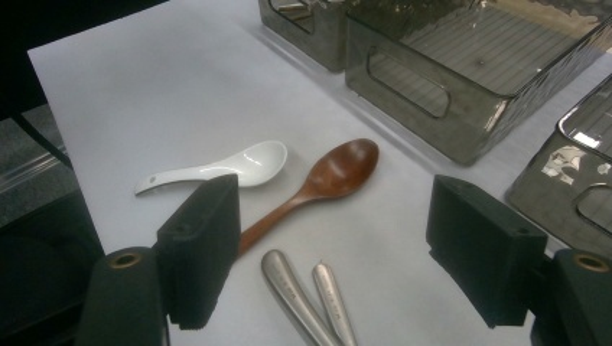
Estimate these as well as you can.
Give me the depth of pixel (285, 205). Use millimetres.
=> It's 235 mm away.
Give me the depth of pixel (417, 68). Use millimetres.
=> It's 234 mm away.
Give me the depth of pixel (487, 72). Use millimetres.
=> It's 321 mm away.
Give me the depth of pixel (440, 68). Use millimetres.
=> It's 217 mm away.
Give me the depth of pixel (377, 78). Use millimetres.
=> It's 303 mm away.
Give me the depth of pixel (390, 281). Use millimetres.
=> It's 210 mm away.
